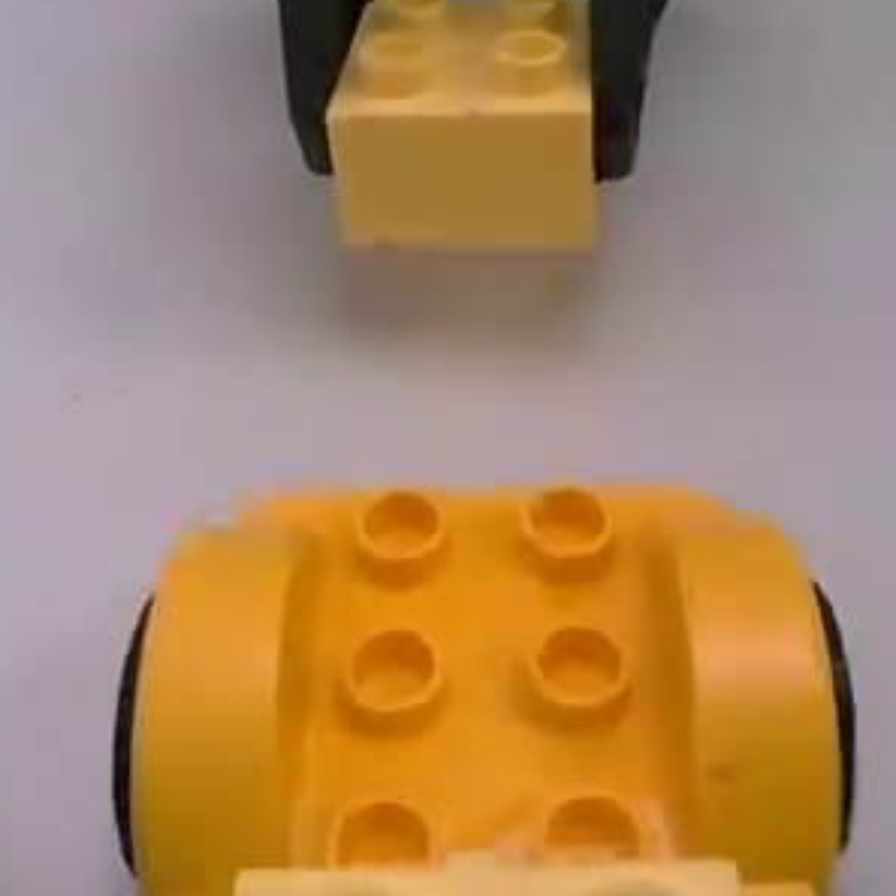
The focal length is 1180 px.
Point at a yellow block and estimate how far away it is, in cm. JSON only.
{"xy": [457, 110], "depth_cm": 13.9}
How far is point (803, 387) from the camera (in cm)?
16.4
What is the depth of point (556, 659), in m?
0.104
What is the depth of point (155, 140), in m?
0.209
